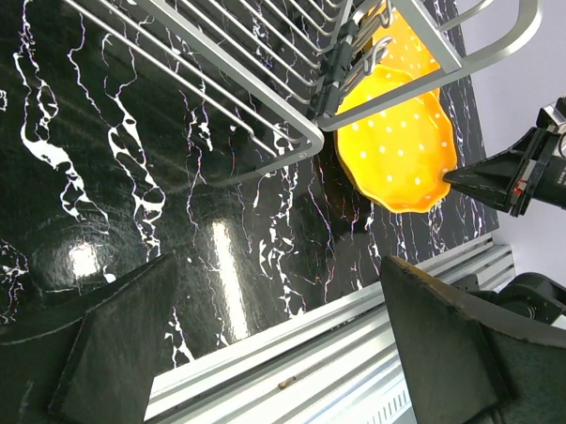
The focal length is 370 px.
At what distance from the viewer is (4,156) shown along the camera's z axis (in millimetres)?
234

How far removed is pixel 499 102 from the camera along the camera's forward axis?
0.742 m

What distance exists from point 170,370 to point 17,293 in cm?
12.1

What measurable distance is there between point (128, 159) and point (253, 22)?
0.688 ft

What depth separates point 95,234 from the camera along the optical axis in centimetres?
26.3

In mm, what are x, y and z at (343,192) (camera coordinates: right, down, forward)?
(73, -23, 446)

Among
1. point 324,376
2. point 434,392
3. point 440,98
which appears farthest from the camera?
point 440,98

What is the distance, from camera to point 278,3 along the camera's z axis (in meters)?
0.415

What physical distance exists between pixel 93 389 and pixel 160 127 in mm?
257

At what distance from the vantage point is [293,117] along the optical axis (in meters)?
0.274

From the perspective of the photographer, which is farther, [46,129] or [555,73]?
[555,73]

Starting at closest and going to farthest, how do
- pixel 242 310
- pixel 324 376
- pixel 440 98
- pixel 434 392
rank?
pixel 434 392 → pixel 242 310 → pixel 324 376 → pixel 440 98

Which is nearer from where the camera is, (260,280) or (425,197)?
(260,280)

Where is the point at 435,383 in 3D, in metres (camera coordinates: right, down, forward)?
(0.040, 0.045, 0.095)

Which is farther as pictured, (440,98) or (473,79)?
(473,79)

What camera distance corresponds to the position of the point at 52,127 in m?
0.254

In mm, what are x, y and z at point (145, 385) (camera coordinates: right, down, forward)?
(-43, 54, 112)

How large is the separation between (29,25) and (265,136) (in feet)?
0.680

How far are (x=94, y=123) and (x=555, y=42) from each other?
2.615 ft

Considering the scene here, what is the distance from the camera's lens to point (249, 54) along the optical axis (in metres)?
0.372

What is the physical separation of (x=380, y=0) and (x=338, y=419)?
425mm

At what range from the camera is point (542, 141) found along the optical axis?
0.437m

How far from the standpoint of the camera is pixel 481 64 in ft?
0.686
